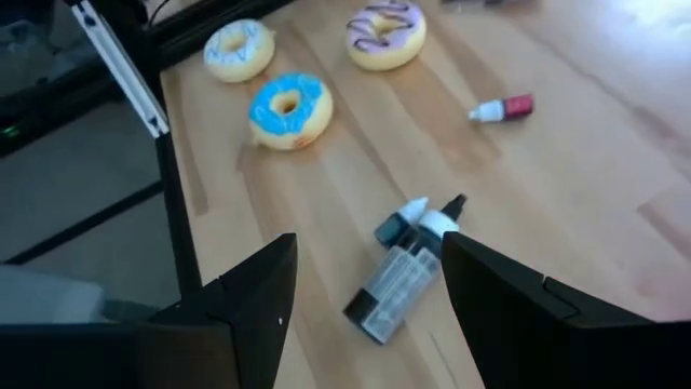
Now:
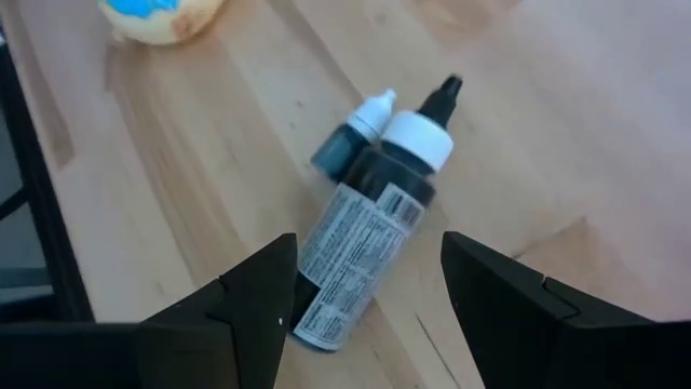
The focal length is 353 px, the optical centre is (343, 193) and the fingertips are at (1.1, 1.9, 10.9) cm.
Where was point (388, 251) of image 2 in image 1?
[419, 285]
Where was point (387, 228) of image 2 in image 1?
[419, 272]
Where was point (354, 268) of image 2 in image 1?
[399, 292]
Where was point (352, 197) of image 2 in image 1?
[401, 253]
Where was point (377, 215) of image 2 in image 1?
[415, 263]
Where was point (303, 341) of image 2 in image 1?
[367, 332]
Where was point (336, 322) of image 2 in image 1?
[386, 323]
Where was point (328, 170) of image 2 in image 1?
[385, 238]
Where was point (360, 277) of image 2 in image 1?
[402, 298]
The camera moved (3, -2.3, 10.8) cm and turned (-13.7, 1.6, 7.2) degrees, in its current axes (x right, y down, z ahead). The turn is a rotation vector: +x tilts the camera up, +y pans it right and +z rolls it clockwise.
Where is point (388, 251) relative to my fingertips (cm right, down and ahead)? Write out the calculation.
Same point in image 1: (419, 285)
Lens distortion: small
Corrected for the turn = (419, 285) rotated by (13.7, -1.6, -7.2) degrees = (412, 189)
Shift in y = 189 − 251 = -62 px
Pixels from centre = 189 − 193 = -4 px
Depth = (focal length × move down − pixels from centre × move ahead) ÷ shift = (353 × (-2.3) − (-4) × 10.8) ÷ (-62) = (-811.9 − (-43.2)) ÷ (-62) = -768.7 ÷ (-62) = 12.4 cm
Right of the camera = (x − centre x) × depth ÷ focal length = (388 − 343) × 12.4 ÷ 353 = 1.6 cm
Down from the camera = (y − centre y) × depth ÷ focal length = (251 − 193) × 12.4 ÷ 353 = 2.0 cm
Offset = (right, down, depth) − fingertips = (1.6, 2.0, 12.4) − (1.1, 1.9, 10.9) = (0.5, 0.1, 1.5) cm
Is that point where the fingertips would close? maybe
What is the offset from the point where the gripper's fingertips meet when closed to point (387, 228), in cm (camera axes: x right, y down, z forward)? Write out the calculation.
Same point in image 1: (419, 272)
Lens distortion: small
Corrected for the turn = (419, 272) rotated by (13.7, -1.6, -7.2) degrees = (411, 177)
Shift in y = 177 − 228 = -51 px
Pixels from centre = 177 − 193 = -16 px
Depth = (focal length × move down − pixels from centre × move ahead) ÷ shift = (353 × (-2.3) − (-16) × 10.8) ÷ (-51) = (-811.9 − (-172.8)) ÷ (-51) = -639.1 ÷ (-51) = 12.5 cm
Right of the camera = (x − centre x) × depth ÷ focal length = (387 − 343) × 12.5 ÷ 353 = 1.6 cm
Down from the camera = (y − centre y) × depth ÷ focal length = (228 − 193) × 12.5 ÷ 353 = 1.2 cm
Offset = (right, down, depth) − fingertips = (1.6, 1.2, 12.5) − (1.1, 1.9, 10.9) = (0.5, -0.7, 1.6) cm
Is that point where the fingertips would close? no
